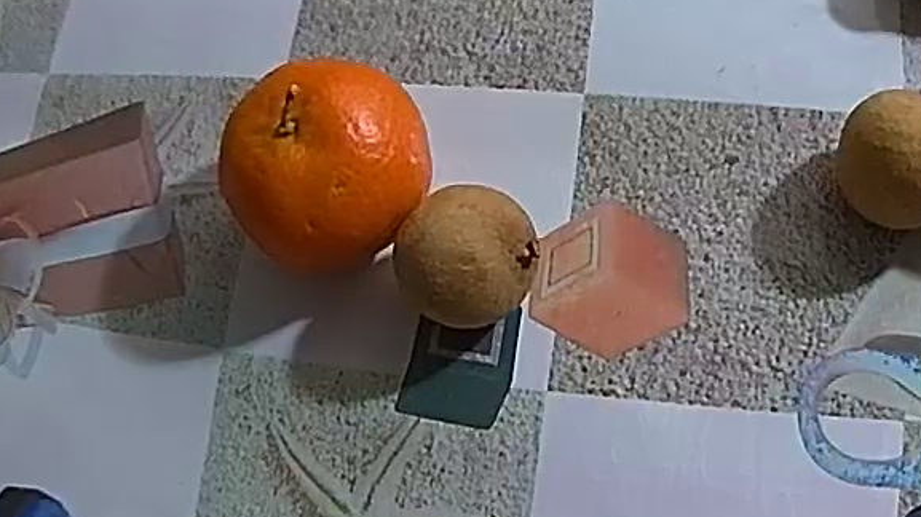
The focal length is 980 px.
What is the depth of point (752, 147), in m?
0.188
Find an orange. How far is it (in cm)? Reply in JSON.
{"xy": [320, 147], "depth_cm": 16.8}
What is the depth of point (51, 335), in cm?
20.1
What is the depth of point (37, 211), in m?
0.213
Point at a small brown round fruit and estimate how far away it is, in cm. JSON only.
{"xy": [471, 241], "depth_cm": 16.6}
